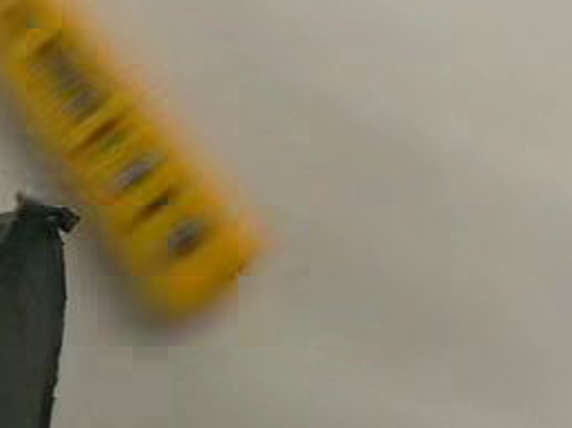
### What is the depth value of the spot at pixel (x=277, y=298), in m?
0.126 metres

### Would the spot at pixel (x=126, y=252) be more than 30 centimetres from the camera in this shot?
No

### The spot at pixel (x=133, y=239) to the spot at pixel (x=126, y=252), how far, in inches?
0.1 inches

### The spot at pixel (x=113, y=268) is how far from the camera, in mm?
129 millimetres

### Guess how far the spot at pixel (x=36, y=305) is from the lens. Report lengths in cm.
8.8 centimetres

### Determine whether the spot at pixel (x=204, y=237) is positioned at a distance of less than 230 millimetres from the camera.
Yes

